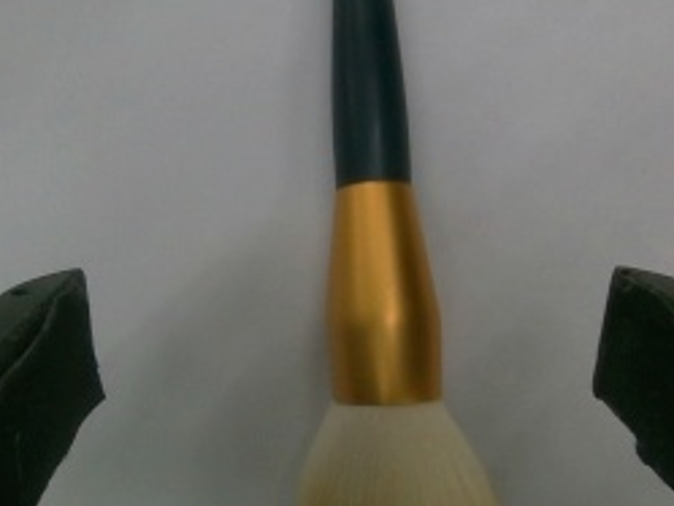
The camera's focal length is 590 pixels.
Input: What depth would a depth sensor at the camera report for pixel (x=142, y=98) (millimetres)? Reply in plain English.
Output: The depth of pixel (x=142, y=98) is 142 millimetres.
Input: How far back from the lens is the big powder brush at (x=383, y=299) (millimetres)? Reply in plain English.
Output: The camera sees the big powder brush at (x=383, y=299) at a depth of 119 millimetres.
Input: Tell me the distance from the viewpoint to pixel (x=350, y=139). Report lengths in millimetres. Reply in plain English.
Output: Relative to the camera, pixel (x=350, y=139) sits at a depth of 128 millimetres.
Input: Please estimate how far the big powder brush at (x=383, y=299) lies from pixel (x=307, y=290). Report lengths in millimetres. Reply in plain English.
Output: Measured point to point, the big powder brush at (x=383, y=299) and pixel (x=307, y=290) are 29 millimetres apart.
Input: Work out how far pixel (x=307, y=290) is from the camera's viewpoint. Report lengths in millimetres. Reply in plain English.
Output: Pixel (x=307, y=290) is at a depth of 144 millimetres.
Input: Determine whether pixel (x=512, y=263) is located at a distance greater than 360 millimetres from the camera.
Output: No
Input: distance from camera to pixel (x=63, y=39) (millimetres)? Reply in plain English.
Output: The depth of pixel (x=63, y=39) is 141 millimetres.
